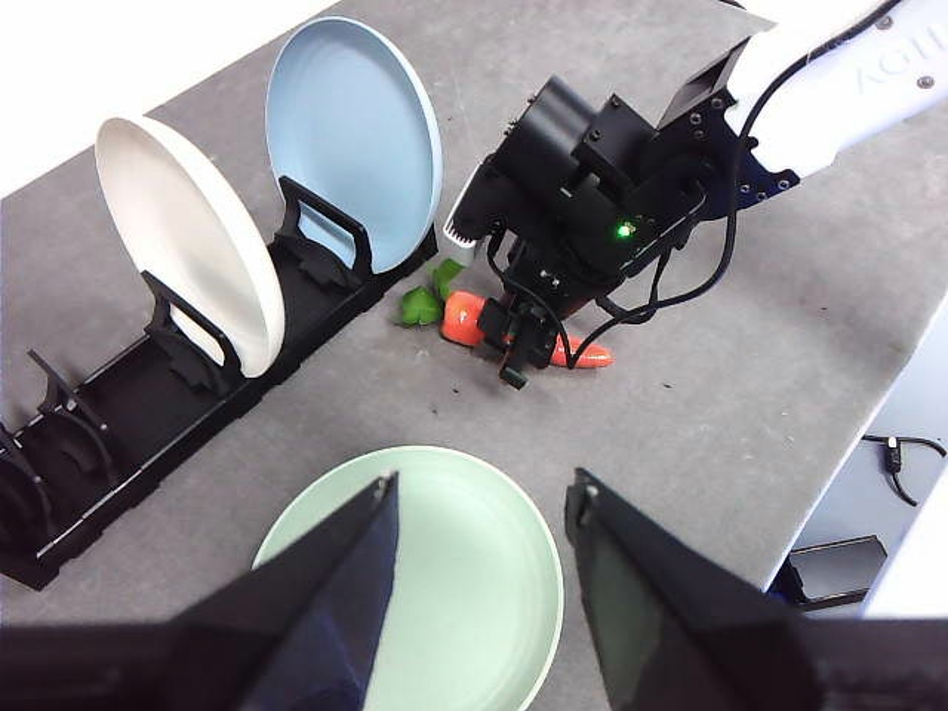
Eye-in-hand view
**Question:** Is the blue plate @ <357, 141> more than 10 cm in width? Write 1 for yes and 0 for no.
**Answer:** 1

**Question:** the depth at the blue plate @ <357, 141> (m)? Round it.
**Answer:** 0.56 m

